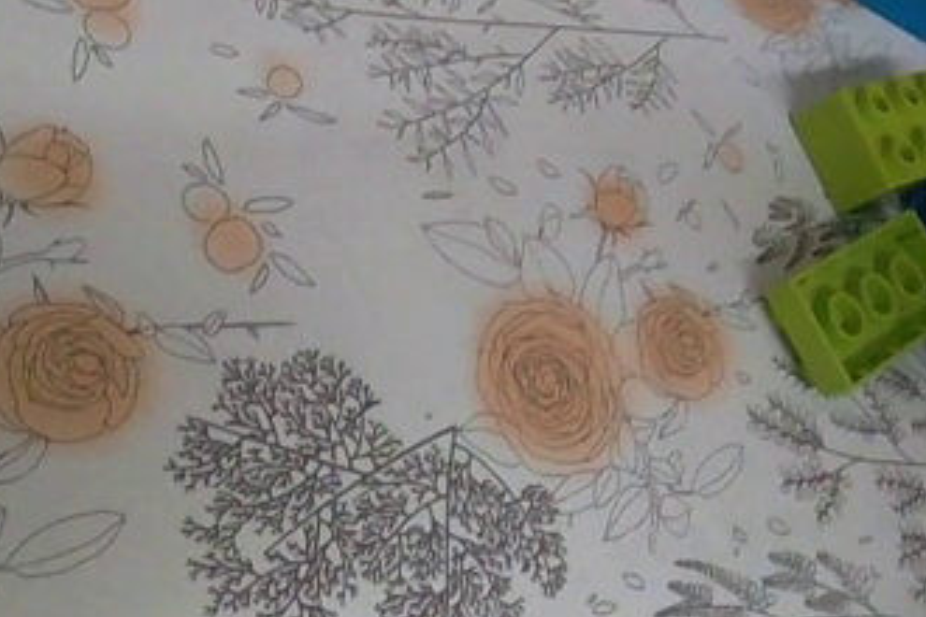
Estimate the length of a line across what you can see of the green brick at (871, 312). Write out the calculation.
Actual size ≈ 3.2 cm
Edges: (836, 251), (897, 355)
Size in pixels = √((897 - 836)² + (355 - 251)²) = 121 px
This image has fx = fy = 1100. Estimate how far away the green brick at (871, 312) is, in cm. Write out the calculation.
Distance from the camera = focal length · actual size / size in pixels = 1100 · 3.2 / 121 = 29.1 cm
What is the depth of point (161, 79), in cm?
22.7
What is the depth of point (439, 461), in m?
0.224
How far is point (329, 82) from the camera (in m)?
0.247
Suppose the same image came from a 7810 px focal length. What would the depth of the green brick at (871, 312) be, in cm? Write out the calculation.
Distance from the camera = focal length · actual size / size in pixels = 7810 · 3.2 / 121 = 206.5 cm
